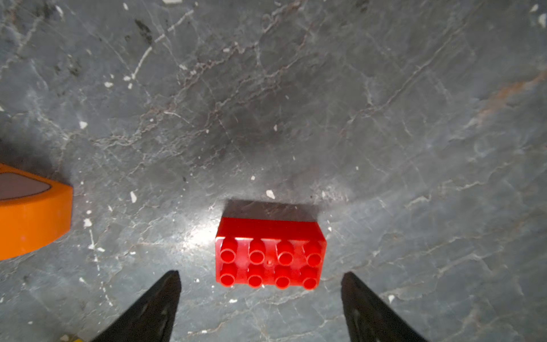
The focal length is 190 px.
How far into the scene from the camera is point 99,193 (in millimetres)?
118

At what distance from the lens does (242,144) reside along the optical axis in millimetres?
111

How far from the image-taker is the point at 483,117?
4.26 inches

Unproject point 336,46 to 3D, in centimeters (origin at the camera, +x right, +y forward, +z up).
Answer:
(3.6, 9.6, 5.9)

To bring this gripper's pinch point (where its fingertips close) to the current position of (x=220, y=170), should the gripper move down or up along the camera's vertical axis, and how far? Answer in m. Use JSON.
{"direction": "up", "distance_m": 0.051}

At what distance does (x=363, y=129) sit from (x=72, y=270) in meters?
0.214

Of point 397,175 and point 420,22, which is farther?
point 397,175

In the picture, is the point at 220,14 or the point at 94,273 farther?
the point at 94,273

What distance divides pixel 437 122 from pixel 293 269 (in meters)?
0.114

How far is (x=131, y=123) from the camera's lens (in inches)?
4.17

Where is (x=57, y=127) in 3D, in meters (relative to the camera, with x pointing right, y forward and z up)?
(-0.114, 0.106, 0.023)

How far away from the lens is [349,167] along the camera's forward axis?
0.116m

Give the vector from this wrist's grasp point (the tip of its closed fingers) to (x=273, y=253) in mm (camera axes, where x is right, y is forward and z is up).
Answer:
(5, 17, 6)

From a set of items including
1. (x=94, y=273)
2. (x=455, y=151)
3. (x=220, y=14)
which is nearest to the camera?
(x=220, y=14)

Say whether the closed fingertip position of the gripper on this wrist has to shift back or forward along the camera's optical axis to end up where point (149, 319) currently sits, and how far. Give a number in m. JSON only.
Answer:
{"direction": "back", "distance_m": 0.019}

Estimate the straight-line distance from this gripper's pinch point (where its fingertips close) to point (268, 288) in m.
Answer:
0.059

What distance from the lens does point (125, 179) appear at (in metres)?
0.116

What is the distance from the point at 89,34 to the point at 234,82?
2.83 inches

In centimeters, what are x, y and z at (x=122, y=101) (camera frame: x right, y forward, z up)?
(-7.5, 10.2, 3.5)

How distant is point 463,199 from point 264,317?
16.1 cm

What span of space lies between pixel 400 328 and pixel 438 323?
0.154 metres

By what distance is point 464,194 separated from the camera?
123mm

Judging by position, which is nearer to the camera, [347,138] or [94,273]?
[347,138]

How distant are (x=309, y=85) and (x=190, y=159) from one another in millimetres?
77

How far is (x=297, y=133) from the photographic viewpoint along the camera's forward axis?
109mm

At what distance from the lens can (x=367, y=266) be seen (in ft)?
0.459

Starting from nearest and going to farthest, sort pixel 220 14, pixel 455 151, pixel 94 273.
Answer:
pixel 220 14
pixel 455 151
pixel 94 273
